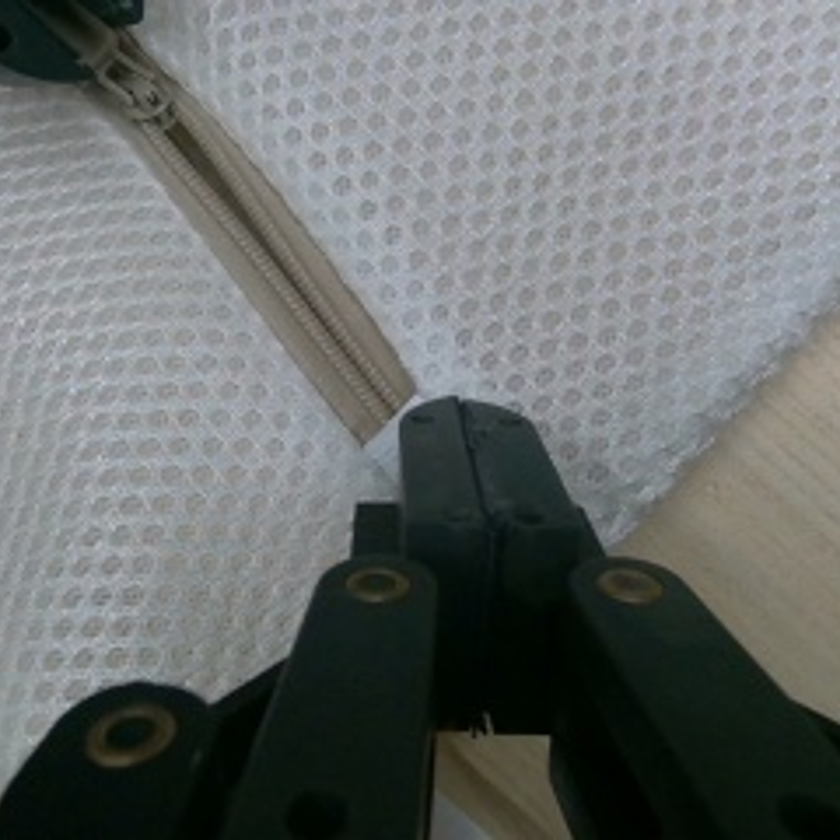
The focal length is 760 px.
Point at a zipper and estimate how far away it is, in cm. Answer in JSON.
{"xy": [278, 267], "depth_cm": 11.7}
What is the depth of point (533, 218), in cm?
11.2
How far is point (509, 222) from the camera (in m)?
0.113
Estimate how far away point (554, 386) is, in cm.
10.1
